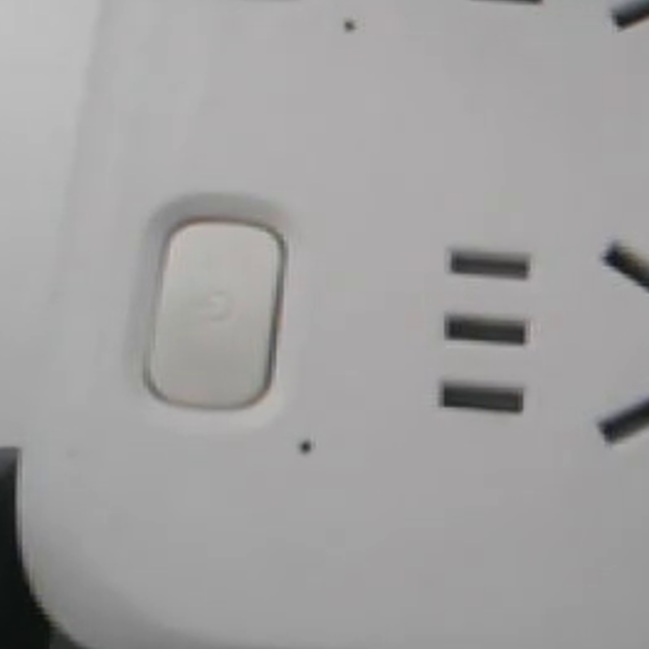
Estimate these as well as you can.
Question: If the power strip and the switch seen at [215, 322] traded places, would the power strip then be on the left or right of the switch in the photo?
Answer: left

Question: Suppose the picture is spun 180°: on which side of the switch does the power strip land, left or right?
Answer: left

